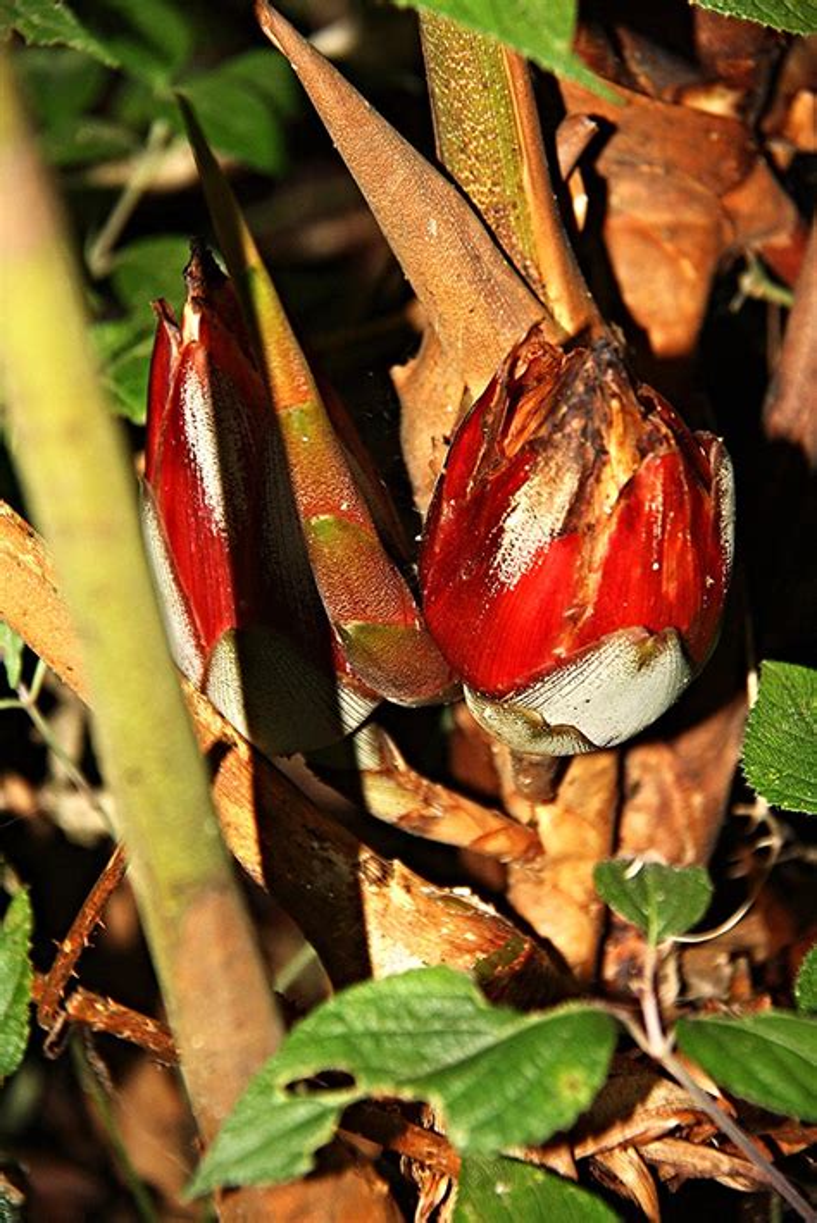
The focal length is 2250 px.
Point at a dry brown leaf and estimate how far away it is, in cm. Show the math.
Location: (679, 209)
Opposite edges: (659, 102), (693, 347)
Apparent size = √((693 - 659)² + (347 - 102)²) = 247 px
True size ≈ 5.8 cm
Depth = focal length · true size / apparent size = 2250 · 5.8 / 247 = 52.8 cm
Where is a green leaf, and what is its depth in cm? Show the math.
Location: (416, 1065)
Opposite edges: (233, 1113), (612, 1034)
Apparent size = √((612 - 233)² + (1113 - 1034)²) = 387 px
True size ≈ 6.2 cm
Depth = focal length · true size / apparent size = 2250 · 6.2 / 387 = 36.0 cm
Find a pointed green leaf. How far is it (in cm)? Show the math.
Location: (319, 462)
Opposite edges: (180, 95), (412, 700)
Apparent size = √((412 - 180)² + (700 - 95)²) = 648 px
True size ≈ 12.4 cm
Depth = focal length · true size / apparent size = 2250 · 12.4 / 648 = 43.1 cm
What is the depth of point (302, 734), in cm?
46.4
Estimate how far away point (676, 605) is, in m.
0.407
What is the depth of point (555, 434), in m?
0.398
